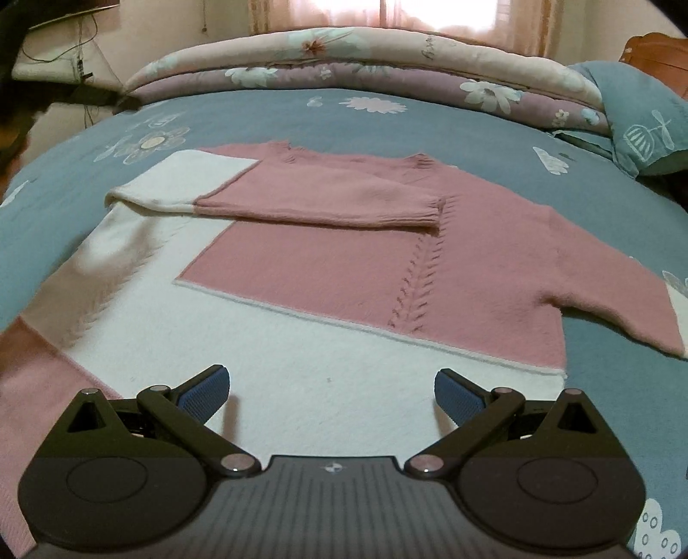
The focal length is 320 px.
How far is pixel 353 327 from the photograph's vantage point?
0.194 meters

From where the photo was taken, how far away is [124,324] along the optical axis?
0.195 meters

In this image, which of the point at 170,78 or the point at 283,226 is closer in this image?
the point at 283,226

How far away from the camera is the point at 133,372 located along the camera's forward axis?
6.65 inches

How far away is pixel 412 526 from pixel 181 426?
5.8cm

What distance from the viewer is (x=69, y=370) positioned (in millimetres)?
164

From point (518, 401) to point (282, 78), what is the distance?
101.2 centimetres

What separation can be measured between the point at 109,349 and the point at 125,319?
0.091 ft

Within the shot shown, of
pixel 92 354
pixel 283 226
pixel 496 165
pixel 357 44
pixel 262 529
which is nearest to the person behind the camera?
pixel 262 529

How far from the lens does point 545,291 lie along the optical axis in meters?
0.201

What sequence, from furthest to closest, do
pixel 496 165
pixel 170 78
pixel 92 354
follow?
pixel 170 78 → pixel 496 165 → pixel 92 354

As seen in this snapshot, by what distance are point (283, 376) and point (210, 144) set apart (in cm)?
44.3

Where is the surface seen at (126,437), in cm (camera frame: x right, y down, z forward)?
(-4.8, 3.2, 5.7)

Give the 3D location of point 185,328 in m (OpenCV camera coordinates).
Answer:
(-0.098, 0.021, 0.194)

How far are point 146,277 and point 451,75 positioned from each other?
2.792ft

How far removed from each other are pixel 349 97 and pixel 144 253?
0.644 m

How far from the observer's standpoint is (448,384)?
4.71 inches

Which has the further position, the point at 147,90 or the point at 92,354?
the point at 147,90

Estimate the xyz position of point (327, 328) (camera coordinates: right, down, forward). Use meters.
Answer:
(-0.004, 0.020, 0.194)

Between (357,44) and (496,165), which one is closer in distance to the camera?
(496,165)

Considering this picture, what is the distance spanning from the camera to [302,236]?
262 millimetres

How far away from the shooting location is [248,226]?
0.275 metres

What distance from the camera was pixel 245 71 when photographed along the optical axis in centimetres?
80.6
